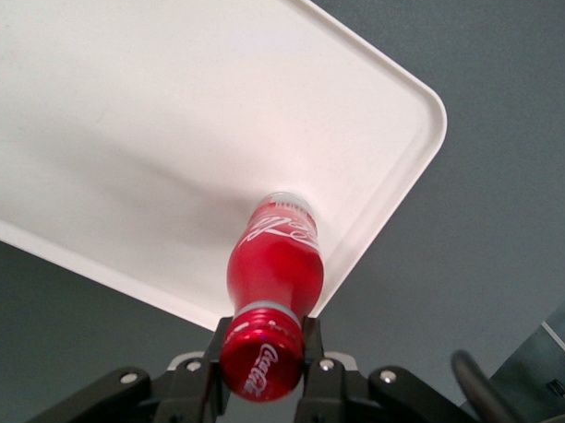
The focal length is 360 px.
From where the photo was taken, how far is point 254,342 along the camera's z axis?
11.7cm

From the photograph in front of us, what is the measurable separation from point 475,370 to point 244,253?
28.5 centimetres

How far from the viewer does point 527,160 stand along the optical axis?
26.3 cm

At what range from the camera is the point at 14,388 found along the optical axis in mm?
294

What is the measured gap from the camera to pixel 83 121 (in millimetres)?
230

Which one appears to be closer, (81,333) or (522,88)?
(522,88)

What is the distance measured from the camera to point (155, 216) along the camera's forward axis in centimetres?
25.6

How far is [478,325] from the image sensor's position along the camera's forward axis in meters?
0.315

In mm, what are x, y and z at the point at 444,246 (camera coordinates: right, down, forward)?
(131, 28, 284)

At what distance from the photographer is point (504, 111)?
24.8 cm

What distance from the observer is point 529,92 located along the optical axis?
0.245 meters

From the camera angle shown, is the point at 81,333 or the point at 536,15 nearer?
the point at 536,15

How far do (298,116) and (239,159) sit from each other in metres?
0.049

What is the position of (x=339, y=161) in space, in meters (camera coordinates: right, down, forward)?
(0.040, -0.035, 0.250)

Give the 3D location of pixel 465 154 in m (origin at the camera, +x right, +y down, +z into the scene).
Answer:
(0.134, -0.042, 0.257)

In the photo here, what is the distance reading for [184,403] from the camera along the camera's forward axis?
9.0 cm

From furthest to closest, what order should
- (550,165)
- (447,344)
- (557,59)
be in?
(447,344), (550,165), (557,59)

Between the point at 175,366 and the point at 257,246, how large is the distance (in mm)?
72

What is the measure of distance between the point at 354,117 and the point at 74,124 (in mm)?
183

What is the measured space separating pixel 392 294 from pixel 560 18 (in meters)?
0.225

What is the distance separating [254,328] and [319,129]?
0.517 ft

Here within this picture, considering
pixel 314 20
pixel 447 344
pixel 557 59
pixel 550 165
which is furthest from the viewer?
pixel 447 344
